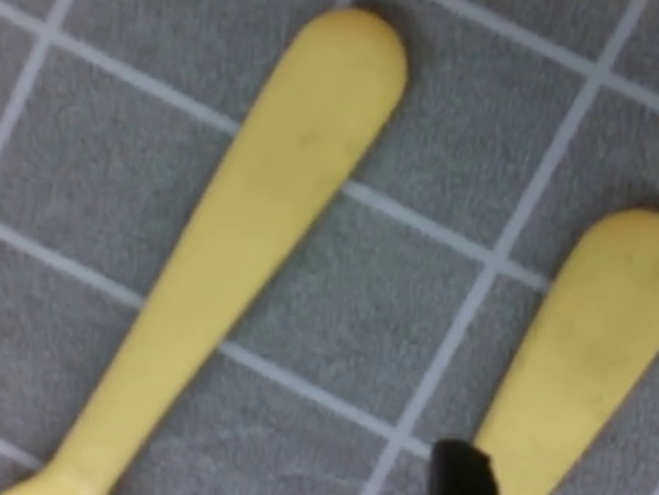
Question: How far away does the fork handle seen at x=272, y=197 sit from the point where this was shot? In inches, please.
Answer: 5.9 in

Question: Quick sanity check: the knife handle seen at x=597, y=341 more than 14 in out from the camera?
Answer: No

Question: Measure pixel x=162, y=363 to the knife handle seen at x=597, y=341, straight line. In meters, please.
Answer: 0.077 m

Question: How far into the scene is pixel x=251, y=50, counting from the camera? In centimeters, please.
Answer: 15.9 cm

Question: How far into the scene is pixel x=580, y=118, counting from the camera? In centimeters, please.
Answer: 15.8 cm

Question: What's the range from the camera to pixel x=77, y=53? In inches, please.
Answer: 6.3 in

